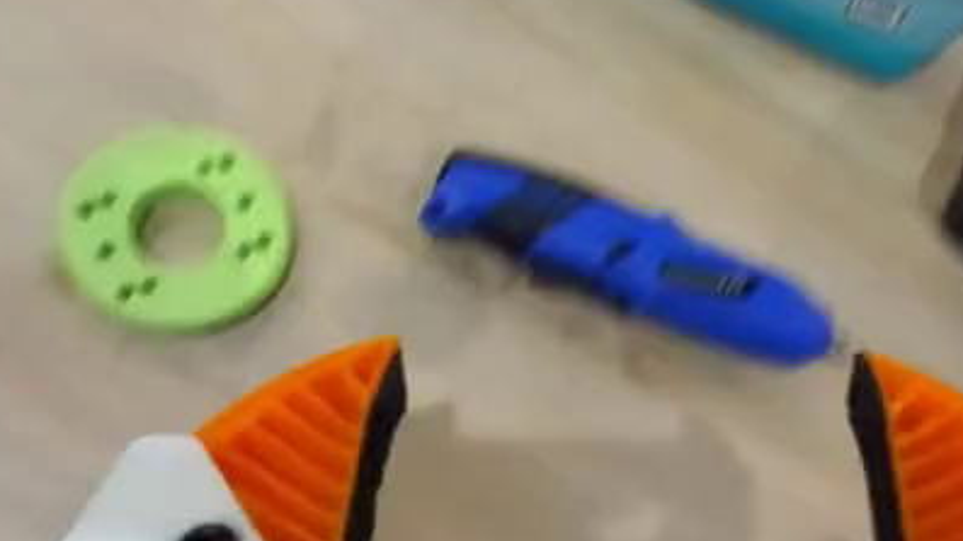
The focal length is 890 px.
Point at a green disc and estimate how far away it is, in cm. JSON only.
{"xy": [163, 163], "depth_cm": 37.2}
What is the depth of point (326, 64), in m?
0.419
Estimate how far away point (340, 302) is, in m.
0.403
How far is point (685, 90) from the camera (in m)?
0.472
